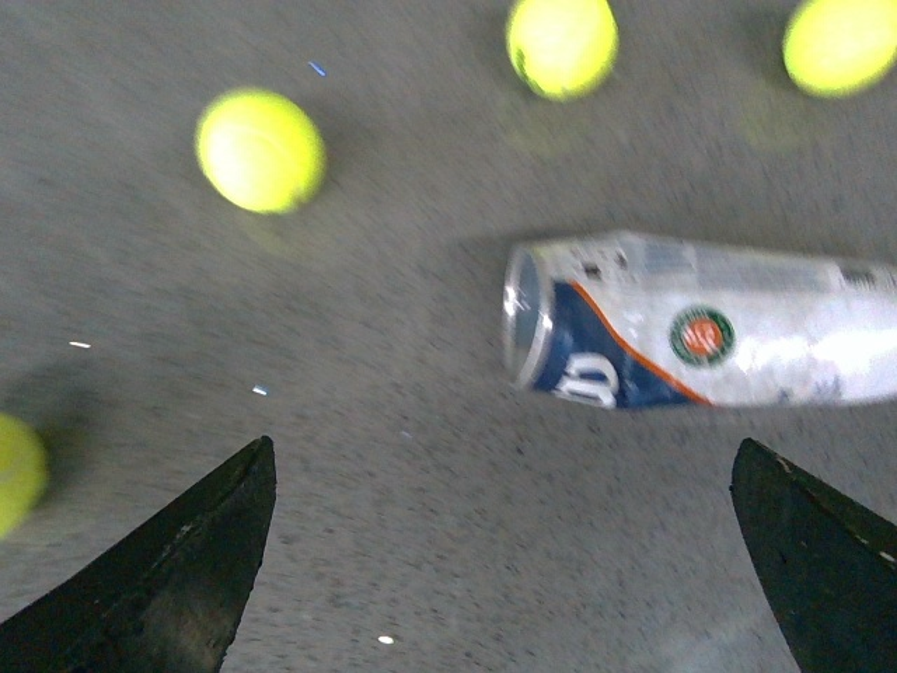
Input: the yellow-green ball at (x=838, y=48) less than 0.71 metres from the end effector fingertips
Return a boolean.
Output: true
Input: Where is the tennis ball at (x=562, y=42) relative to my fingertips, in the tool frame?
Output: right: 0.056 metres / up: 0.060 metres / forward: 0.275 metres
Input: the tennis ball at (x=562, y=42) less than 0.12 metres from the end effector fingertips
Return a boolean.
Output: false
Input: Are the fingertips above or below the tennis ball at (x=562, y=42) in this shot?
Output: below
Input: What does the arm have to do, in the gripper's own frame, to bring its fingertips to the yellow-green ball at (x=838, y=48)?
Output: right: 0.213 metres / up: 0.058 metres / forward: 0.278 metres
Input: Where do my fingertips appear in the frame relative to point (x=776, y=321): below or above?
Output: below
